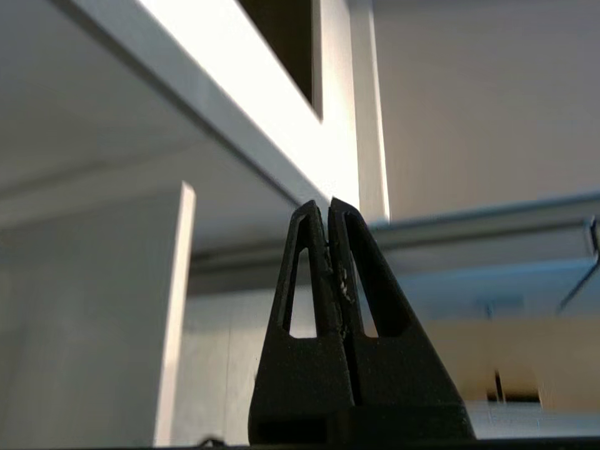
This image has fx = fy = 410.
Measured from the camera, is the spot at (268, 64) farther than the spot at (282, 189)?
1) No
2) Yes
Answer: 1
i need the depth for the spot at (69, 374)
1) 1.97m
2) 1.11m
3) 0.35m
4) 0.62m
Answer: 3
How far is the spot at (280, 211) from me, looking through this camera?
1) 0.20m
2) 0.34m
3) 0.57m
Answer: 3
In three-dimensional space, how far apart are the spot at (280, 211) and the spot at (69, 374)?
1) 0.11m
2) 0.32m
3) 0.22m
4) 0.16m
Answer: 2
Quick one: depth of the spot at (320, 182)?
1) 0.50m
2) 0.25m
3) 0.12m
4) 0.06m
Answer: 1
Looking at this photo, what's the depth of the spot at (101, 326)?
1) 0.35m
2) 0.70m
Answer: 1
